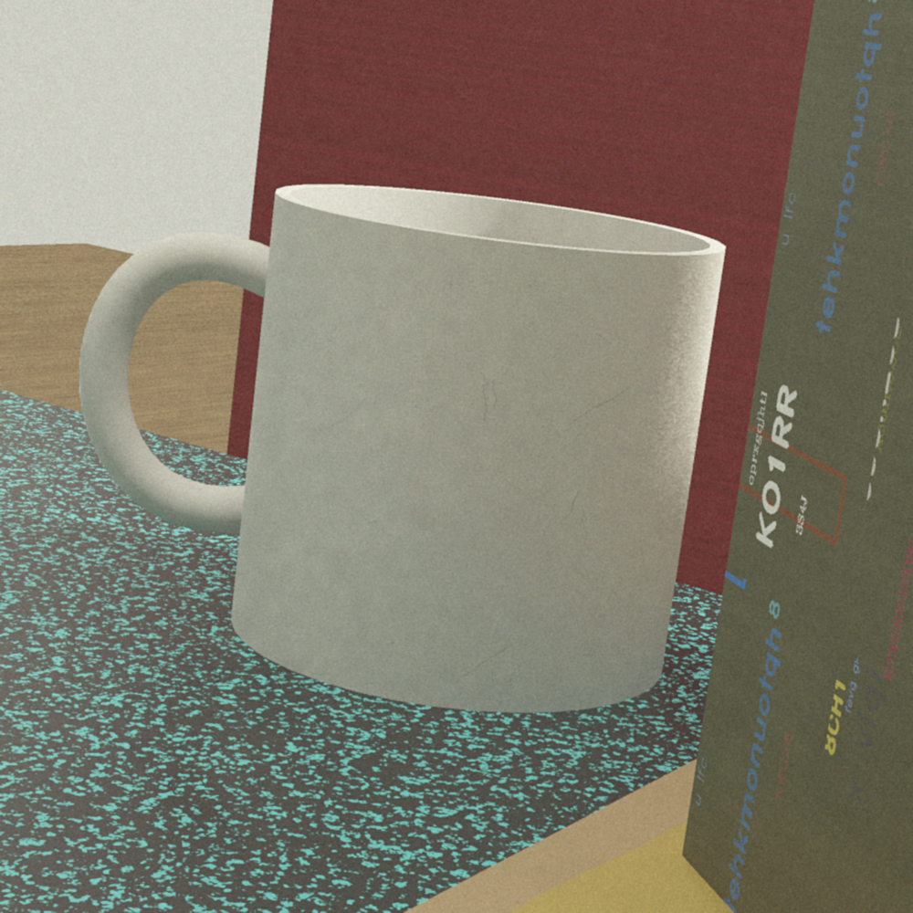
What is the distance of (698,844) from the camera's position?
1.040 feet

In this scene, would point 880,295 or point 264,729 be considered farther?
point 264,729

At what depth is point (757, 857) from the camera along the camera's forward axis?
298mm

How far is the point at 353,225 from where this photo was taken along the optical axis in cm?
38.0

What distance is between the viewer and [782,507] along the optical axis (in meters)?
0.296

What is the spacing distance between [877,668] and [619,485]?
12.6 centimetres

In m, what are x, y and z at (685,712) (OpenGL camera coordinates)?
(0.045, -0.050, -0.404)

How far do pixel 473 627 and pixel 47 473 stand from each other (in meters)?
0.182

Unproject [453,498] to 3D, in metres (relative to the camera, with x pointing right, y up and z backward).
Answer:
(-0.001, -0.008, -0.381)

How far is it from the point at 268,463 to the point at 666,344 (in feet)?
0.264

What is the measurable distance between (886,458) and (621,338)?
118 millimetres

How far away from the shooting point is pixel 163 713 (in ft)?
1.206

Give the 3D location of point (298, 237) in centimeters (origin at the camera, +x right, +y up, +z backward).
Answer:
(-3.0, 4.2, -39.2)

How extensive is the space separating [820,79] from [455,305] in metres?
0.100

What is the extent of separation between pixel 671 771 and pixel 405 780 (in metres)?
0.051

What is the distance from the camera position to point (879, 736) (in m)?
0.266

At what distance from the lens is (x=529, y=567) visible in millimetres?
385

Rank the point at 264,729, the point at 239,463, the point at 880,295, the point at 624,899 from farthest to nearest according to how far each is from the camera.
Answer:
the point at 239,463
the point at 264,729
the point at 624,899
the point at 880,295

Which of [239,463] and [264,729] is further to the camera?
[239,463]

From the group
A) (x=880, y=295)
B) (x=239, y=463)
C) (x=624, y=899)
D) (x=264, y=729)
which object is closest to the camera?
(x=880, y=295)

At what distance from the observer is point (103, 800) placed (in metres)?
0.326

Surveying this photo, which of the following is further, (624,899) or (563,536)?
(563,536)

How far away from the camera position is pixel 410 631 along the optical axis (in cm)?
38.7
